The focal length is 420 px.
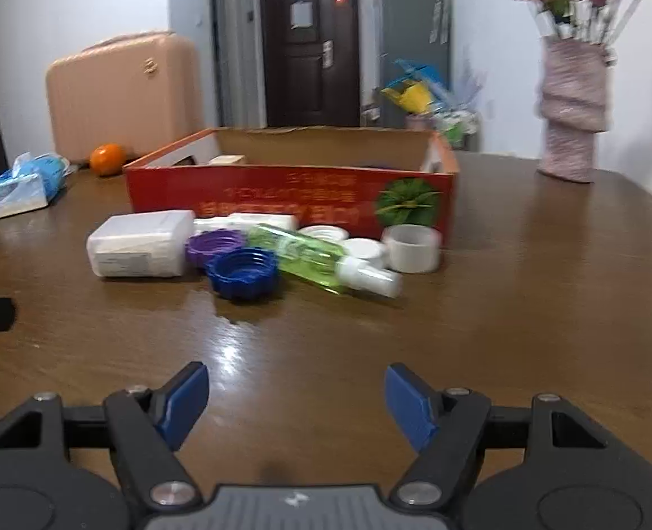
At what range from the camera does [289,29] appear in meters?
4.27

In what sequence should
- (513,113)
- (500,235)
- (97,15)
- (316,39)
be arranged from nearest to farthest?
(500,235) → (513,113) → (97,15) → (316,39)

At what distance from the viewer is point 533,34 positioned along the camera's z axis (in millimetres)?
1187

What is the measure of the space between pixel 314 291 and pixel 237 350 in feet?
0.27

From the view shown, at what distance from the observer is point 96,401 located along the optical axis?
20.3cm

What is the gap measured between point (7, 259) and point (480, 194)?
579 millimetres

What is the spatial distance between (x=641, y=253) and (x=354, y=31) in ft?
15.27

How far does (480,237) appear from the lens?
39.5cm

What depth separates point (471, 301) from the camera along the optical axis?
11.62 inches

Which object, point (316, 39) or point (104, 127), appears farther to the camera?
point (316, 39)

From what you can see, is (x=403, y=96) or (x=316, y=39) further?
(x=316, y=39)

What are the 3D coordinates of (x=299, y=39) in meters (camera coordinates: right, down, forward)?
(-0.270, -2.594, 4.318)

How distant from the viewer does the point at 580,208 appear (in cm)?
48.4

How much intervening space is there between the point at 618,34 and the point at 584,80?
324 mm

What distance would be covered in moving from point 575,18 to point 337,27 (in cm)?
439.4

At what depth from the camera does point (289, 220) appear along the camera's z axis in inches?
14.43

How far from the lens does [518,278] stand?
0.33m

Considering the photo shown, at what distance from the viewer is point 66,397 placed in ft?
0.66

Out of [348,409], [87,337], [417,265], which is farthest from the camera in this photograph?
[417,265]

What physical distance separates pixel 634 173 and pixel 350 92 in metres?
4.31

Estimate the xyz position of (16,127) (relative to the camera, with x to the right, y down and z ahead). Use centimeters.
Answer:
(-271.2, -124.3, 282.0)

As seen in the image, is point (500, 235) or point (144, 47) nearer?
point (500, 235)

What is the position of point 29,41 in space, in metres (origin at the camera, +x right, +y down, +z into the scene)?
(-2.424, -1.890, 2.456)
